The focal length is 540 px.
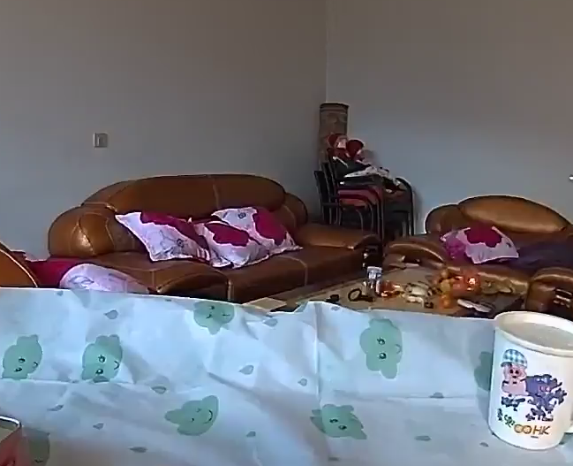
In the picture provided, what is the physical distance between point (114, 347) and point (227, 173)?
131.94 inches

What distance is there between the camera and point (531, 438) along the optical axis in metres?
0.404

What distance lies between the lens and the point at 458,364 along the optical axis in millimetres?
512

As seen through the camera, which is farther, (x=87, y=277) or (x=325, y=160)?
(x=325, y=160)

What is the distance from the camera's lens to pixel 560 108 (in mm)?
3957

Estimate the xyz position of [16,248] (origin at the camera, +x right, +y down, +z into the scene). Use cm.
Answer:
(-143.2, 4.1, 265.5)

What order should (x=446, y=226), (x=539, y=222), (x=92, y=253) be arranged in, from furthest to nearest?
(x=446, y=226) → (x=539, y=222) → (x=92, y=253)

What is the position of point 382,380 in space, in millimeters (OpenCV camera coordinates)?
(96, 139, 507)

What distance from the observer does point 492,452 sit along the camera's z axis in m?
0.401

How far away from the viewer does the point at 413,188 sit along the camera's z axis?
467.9 centimetres

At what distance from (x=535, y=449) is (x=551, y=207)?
414.1 centimetres

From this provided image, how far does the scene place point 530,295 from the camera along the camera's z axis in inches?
120.92

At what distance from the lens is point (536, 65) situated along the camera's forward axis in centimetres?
403.4

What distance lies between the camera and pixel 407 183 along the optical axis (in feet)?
15.310

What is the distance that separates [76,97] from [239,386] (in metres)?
2.860

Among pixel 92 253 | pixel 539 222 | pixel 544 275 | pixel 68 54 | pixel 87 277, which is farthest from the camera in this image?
pixel 539 222

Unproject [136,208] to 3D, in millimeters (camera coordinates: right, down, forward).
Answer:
(-835, -153, 2983)

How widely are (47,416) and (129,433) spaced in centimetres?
8.1

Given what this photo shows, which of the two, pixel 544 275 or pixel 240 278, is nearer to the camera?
pixel 240 278

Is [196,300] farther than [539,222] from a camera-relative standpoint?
No

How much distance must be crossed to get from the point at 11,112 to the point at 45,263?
127.3cm

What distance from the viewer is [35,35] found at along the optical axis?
8.790ft

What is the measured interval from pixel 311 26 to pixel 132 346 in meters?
4.797
